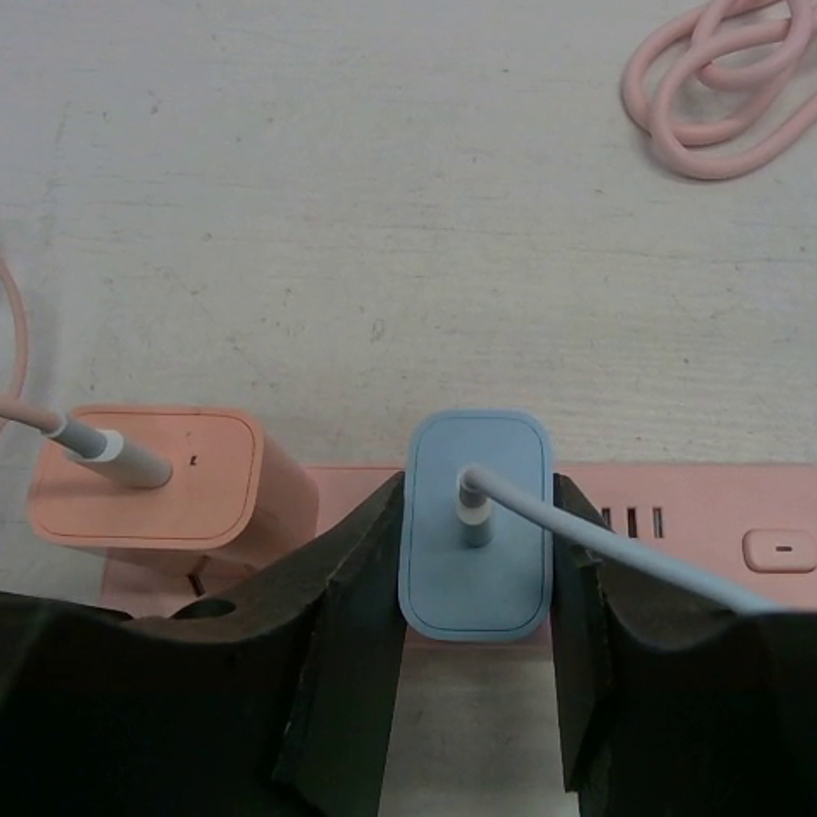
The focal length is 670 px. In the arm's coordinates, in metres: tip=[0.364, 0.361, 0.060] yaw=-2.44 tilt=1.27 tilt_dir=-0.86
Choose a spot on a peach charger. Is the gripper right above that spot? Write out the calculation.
Peach charger: at (206, 494)
Going straight down, the gripper lands at: (481, 492)
Gap right in the image ≈ -0.047 m
Gap up in the image ≈ -0.010 m
Image right, in the arm's axes = (cos(yaw), sin(yaw)) = (cos(-2.44), sin(-2.44)) = (-0.764, -0.645)
Image up, in the arm's axes = (-sin(yaw), cos(yaw)) = (0.645, -0.764)
Move = gap right × image right + gap up × image up = -0.047 × (-0.764, -0.645) + (-0.010) × (0.645, -0.764) = (0.029, 0.038) m
Target = tip + move = (0.364, 0.361) + (0.029, 0.038) = (0.393, 0.399) m
Length of the move = √(0.029² + 0.038²) = 0.048 m
Lined up (within 0.02 m)? 0.048 ≥ 0.02, so no
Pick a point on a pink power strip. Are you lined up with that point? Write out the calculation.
Pink power strip: at (712, 519)
Going straight down, the gripper lands at: (481, 492)
Gap right in the image ≈ 0.056 m
Gap up in the image ≈ -0.002 m
Image right, in the arm's axes = (cos(yaw), sin(yaw)) = (cos(-2.44), sin(-2.44)) = (-0.764, -0.645)
Image up, in the arm's axes = (-sin(yaw), cos(yaw)) = (0.645, -0.764)
Move = gap right × image right + gap up × image up = 0.056 × (-0.764, -0.645) + (-0.002) × (0.645, -0.764) = (-0.044, -0.035) m
Target = tip + move = (0.364, 0.361) + (-0.044, -0.035) = (0.320, 0.326) m
Length of the move = √((-0.044)² + (-0.035)²) = 0.056 m
Lined up (within 0.02 m)? 0.056 ≥ 0.02, so no
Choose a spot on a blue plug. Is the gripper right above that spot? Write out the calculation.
Blue plug: at (475, 571)
Going straight down, the gripper lands at: (481, 492)
Gap right in the image ≈ 0.001 m
Gap up in the image ≈ -0.022 m
Image right, in the arm's axes = (cos(yaw), sin(yaw)) = (cos(-2.44), sin(-2.44)) = (-0.764, -0.645)
Image up, in the arm's axes = (-sin(yaw), cos(yaw)) = (0.645, -0.764)
Move = gap right × image right + gap up × image up = 0.001 × (-0.764, -0.645) + (-0.022) × (0.645, -0.764) = (-0.015, 0.016) m
Target = tip + move = (0.364, 0.361) + (-0.015, 0.016) = (0.349, 0.377) m
Length of the move = √((-0.015)² + 0.016²) = 0.022 m
Lined up (within 0.02 m)? 0.022 ≥ 0.02, so no
